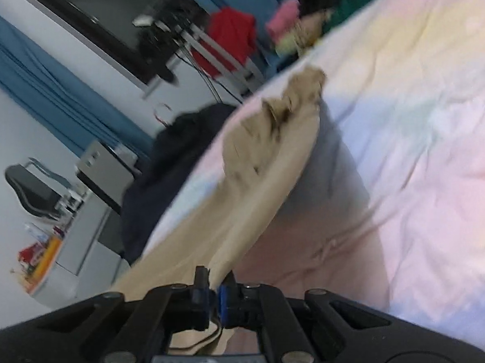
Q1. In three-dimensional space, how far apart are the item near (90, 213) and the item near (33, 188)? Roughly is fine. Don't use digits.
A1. twenty-one inches

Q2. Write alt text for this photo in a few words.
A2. Gripper lifting beige cloth over a pastel bed

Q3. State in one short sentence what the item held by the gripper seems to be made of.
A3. It seems to be made of soft fabric.

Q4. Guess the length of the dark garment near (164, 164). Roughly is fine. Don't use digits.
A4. eighteen inches

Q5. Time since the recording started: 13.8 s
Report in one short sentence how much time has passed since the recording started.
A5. 13.8 s have passed since the recording started.

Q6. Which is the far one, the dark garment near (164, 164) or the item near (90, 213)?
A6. the item near (90, 213)

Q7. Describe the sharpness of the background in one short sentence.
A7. The background looks soft and somewhat blurry.

